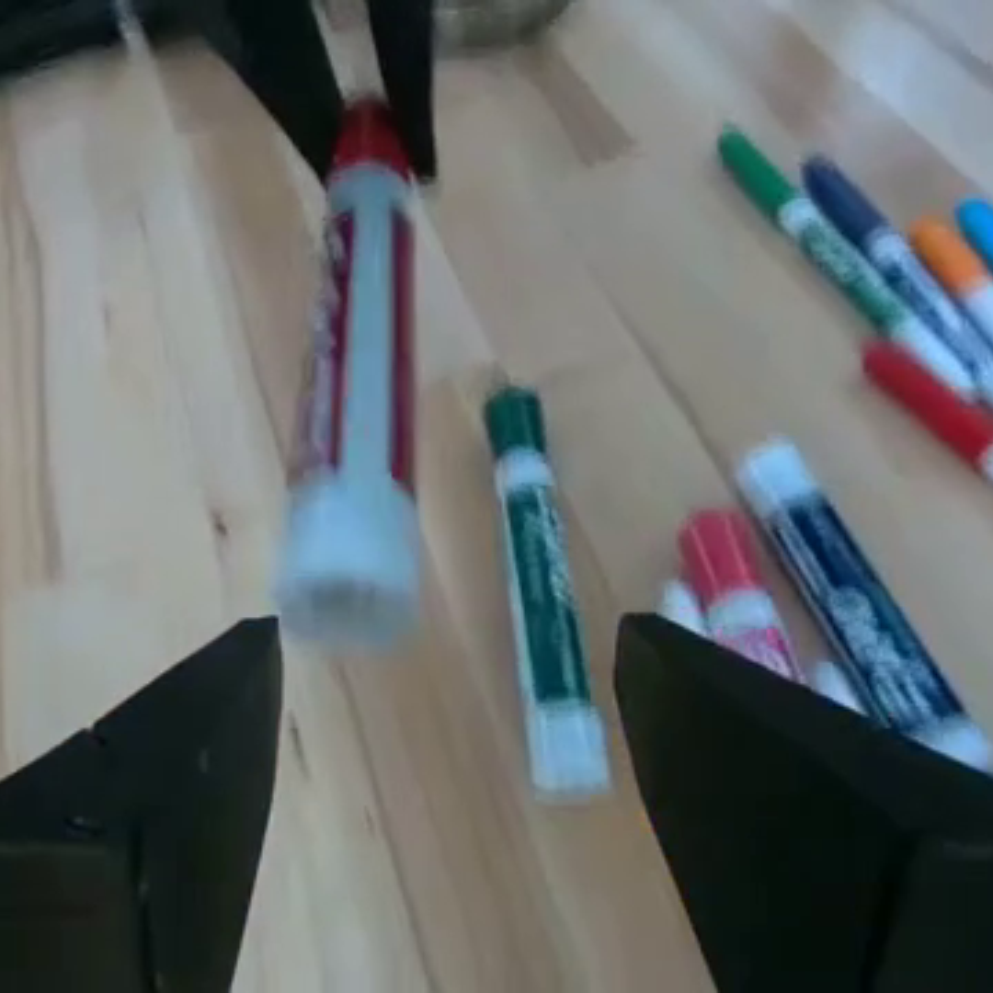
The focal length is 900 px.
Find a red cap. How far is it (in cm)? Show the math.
Position in the image: (955, 417)
Edge pixels: (867, 345), (988, 446)
Size in the image = √((988 - 867)² + (446 - 345)²) = 158 px
Actual size ≈ 4.4 cm
Depth = focal length · actual size / size in the image = 900 · 4.4 / 158 = 25.1 cm
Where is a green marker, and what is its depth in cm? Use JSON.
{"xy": [569, 748], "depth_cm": 20.5}
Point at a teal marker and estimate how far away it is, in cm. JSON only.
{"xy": [776, 197], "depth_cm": 30.5}
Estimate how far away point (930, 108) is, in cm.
32.9
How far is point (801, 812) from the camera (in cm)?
7.0
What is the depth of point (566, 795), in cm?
21.6
